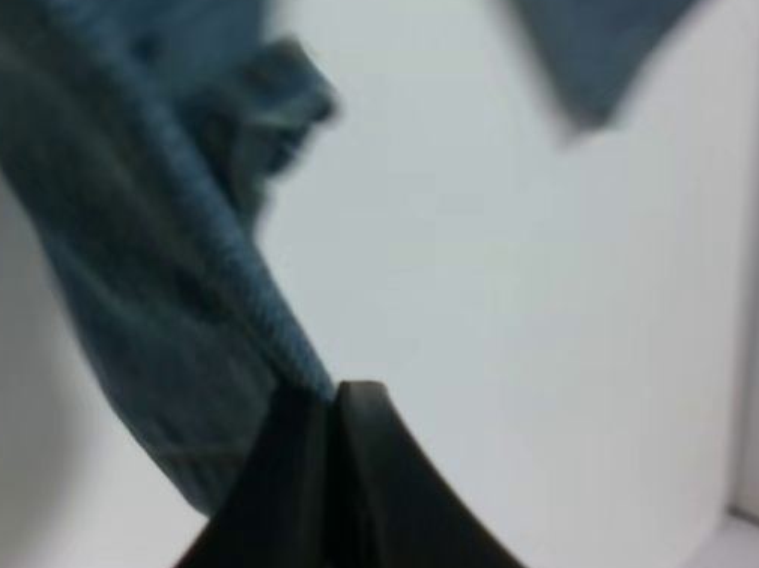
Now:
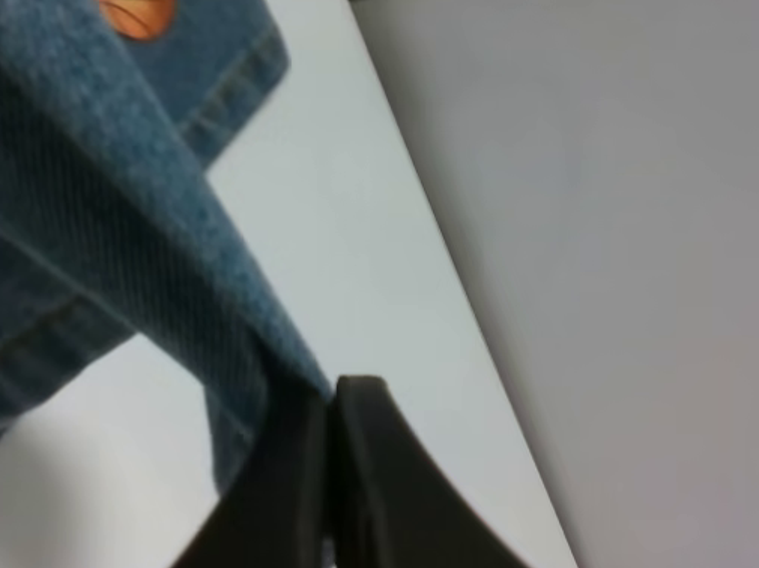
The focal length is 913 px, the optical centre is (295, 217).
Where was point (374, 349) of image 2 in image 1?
[690, 143]
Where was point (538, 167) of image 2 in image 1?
out of view
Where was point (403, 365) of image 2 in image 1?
[699, 168]
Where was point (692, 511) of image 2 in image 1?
out of view
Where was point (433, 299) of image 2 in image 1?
[733, 130]
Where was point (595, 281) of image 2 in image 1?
out of view
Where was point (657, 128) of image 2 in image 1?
out of view
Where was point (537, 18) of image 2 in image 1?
out of view
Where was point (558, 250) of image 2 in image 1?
out of view
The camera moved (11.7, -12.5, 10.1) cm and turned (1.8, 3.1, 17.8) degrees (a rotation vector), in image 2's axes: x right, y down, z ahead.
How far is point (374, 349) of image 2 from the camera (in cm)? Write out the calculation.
Match in image 1: (690, 143)
Lens distortion: small
With the camera's turn undone = (690, 143) rotated by (-1.8, -3.1, -17.8) degrees = (596, 66)
Parallax in y = 66 - 349 = -283 px
Pixels from centre = 66 - 217 = -151 px
Depth = (focal length * move down - pixels from centre * move ahead) / parallax = (913 * (-12.5) - (-151) * 10.1) / (-283) = (-11412.5 - (-1525.1)) / (-283) = -9887.4 / (-283) = 34.9 cm
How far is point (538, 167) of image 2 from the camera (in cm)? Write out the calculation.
Match in image 1: out of view, so can't triangulate
Estimated depth: about 39.1 cm
